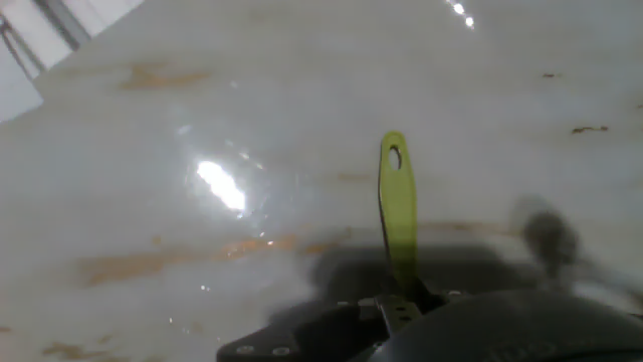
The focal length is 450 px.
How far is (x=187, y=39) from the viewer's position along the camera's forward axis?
22.9cm

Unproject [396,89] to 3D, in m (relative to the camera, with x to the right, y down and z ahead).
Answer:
(0.036, -0.048, 0.236)

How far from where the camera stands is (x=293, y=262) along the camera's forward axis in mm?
224

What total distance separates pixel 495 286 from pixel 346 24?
0.15m

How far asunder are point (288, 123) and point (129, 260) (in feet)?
0.33

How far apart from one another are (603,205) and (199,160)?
0.688 ft

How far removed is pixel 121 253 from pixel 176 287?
1.20 inches

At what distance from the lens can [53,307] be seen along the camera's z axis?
212 mm

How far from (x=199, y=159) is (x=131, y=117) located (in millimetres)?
39

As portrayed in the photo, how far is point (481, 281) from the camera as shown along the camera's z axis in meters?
0.23

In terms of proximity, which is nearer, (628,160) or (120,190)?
(120,190)

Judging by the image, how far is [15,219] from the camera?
21.4 cm

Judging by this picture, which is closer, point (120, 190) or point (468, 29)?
point (120, 190)

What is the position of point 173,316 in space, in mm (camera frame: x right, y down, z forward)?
(-73, 63, 217)

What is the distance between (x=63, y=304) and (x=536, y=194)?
0.24 meters

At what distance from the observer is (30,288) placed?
0.21 m

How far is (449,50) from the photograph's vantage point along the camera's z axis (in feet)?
0.79

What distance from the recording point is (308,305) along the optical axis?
8.74 inches

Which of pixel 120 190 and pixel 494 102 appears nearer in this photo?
pixel 120 190

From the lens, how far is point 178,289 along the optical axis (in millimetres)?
218

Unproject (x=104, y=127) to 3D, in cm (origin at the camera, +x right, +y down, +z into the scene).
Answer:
(-10.8, -2.7, 22.2)
